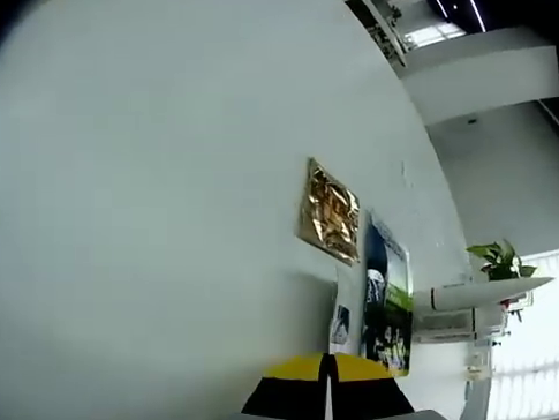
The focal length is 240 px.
Query: the depth at point x=451, y=283?
A. 0.292 metres
B. 1.074 metres
C. 0.560 metres
Result: C.
Query: Say the depth of the gold packet at pixel x=330, y=212.
A. 0.121 metres
B. 0.176 metres
Result: B.
Query: Please verify whether the lens is less than 0.035 metres from point x=138, y=385.
A. Yes
B. No
Result: B.
Query: Estimate how far from the lens the potted plant at pixel x=501, y=259 is.
A. 0.338 metres
B. 3.137 metres
C. 0.711 metres
D. 1.493 metres
Result: C.
